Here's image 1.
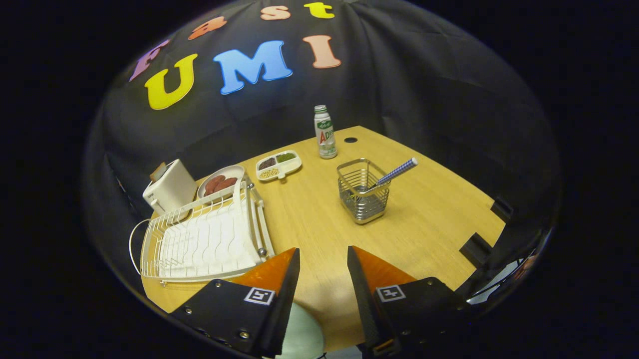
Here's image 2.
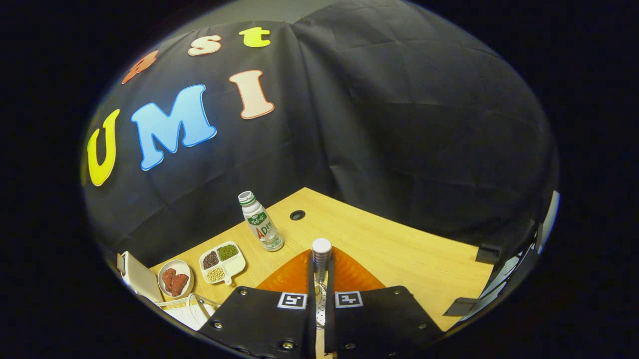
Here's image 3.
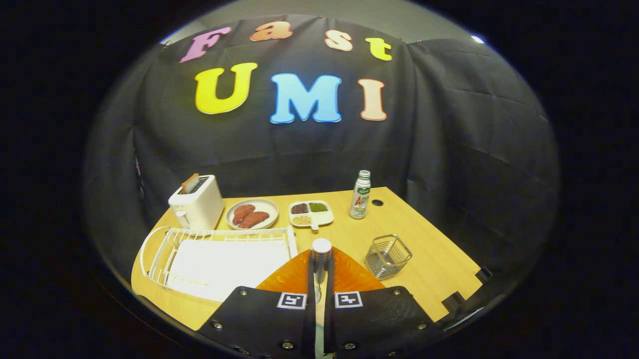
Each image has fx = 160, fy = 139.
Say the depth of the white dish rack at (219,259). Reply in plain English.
It's roughly 333 mm from the lens.
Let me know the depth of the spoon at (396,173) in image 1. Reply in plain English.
The spoon at (396,173) in image 1 sits about 226 mm away.
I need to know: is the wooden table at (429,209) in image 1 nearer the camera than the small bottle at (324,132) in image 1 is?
yes
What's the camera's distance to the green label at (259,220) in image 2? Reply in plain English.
It's roughly 339 mm from the lens.
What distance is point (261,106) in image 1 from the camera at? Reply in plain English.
Its depth is about 645 mm.
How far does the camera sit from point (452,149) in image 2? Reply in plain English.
479 mm or so.
